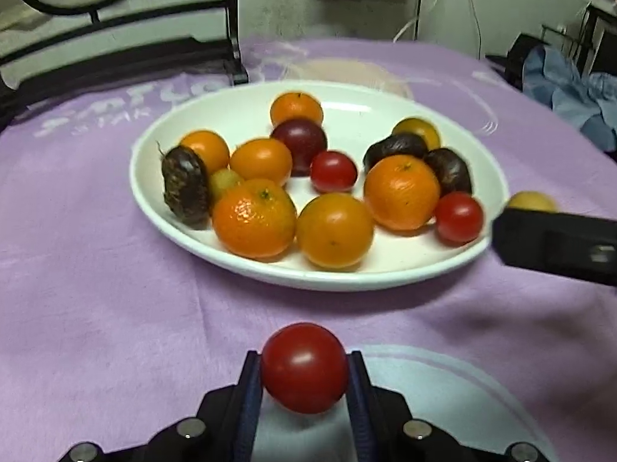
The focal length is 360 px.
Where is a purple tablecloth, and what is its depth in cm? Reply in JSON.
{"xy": [8, 306], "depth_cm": 16.3}
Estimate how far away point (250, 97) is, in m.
0.301
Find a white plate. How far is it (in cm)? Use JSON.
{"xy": [184, 243], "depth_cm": 15.5}
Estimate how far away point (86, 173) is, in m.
0.254
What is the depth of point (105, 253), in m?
0.197
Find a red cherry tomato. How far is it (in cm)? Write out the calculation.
Location: (306, 365)
Edge pixels: (304, 322), (304, 414)
Span in pixels = 414 − 322 = 92 px
Actual span ≈ 2.9 cm
Depth = focal length × actual span / span in pixels = 360 × 2.9 / 92 = 11.3 cm
